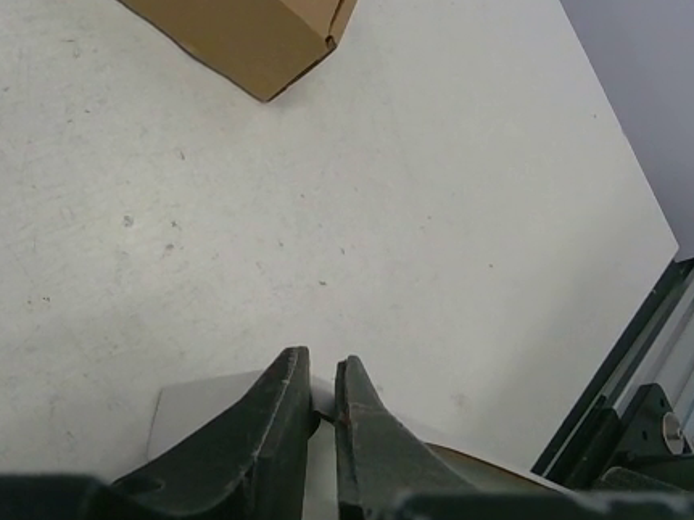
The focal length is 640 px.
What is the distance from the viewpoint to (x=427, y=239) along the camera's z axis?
33.5cm

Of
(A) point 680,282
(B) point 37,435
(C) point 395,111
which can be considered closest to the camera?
(B) point 37,435

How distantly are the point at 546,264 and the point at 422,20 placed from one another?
0.552 feet

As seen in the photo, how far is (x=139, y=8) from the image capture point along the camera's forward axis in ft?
0.827

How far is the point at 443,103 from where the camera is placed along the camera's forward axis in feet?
1.240

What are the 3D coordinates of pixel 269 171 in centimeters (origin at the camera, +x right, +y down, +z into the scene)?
(-3.4, -3.8, 27.9)

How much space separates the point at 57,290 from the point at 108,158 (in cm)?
5.4

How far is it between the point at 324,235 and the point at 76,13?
132mm

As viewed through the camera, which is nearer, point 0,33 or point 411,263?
point 0,33

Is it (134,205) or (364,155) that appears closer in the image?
(134,205)

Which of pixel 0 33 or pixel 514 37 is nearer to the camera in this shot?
pixel 0 33

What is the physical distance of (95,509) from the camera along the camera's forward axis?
0.120 ft

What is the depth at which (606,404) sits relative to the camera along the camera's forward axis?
15.92 inches

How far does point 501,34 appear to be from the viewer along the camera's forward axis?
447 mm

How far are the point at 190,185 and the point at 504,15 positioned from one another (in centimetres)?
30.4

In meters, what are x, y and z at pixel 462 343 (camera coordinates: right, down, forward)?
(0.060, 0.044, 0.328)

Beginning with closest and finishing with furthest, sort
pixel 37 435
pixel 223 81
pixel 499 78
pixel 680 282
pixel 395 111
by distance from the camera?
pixel 37 435, pixel 223 81, pixel 395 111, pixel 499 78, pixel 680 282

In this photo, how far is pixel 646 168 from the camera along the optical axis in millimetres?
592

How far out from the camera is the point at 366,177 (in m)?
0.317

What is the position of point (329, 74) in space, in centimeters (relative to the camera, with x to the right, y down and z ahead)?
(-0.9, -9.2, 32.2)

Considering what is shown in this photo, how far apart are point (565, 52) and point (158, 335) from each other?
41.1cm

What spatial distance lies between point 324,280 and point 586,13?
1.428 feet

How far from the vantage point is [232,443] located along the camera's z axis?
8.9cm
